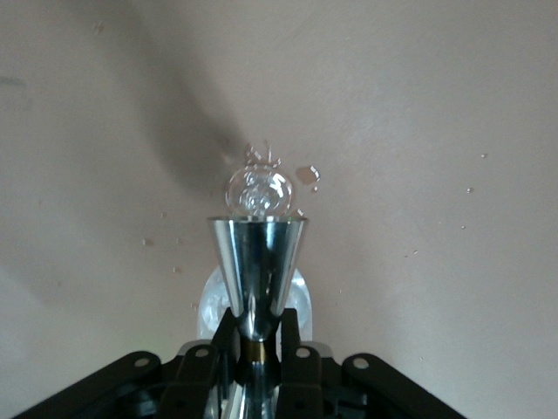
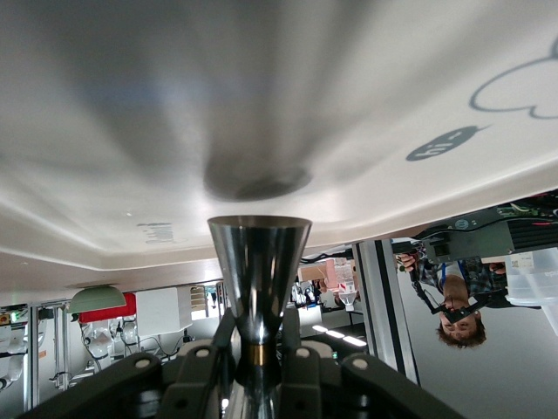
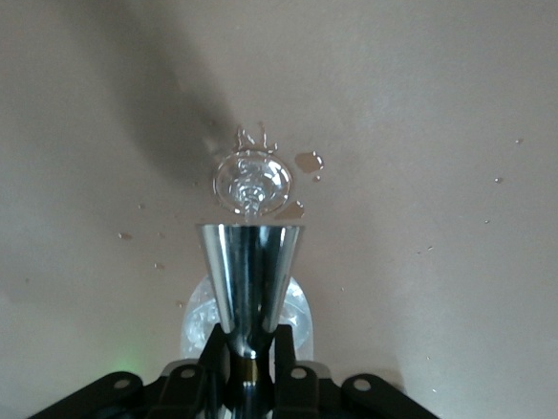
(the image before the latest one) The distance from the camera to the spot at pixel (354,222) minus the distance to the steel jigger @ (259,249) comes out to 6.3 in.
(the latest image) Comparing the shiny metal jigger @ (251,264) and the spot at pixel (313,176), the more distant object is the spot at pixel (313,176).
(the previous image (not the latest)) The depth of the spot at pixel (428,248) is 18.4 in.
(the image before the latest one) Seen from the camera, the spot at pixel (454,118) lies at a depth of 3.5 in.
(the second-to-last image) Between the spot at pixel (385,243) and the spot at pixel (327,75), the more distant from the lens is the spot at pixel (385,243).
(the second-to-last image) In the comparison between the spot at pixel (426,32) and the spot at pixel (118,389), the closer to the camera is the spot at pixel (426,32).
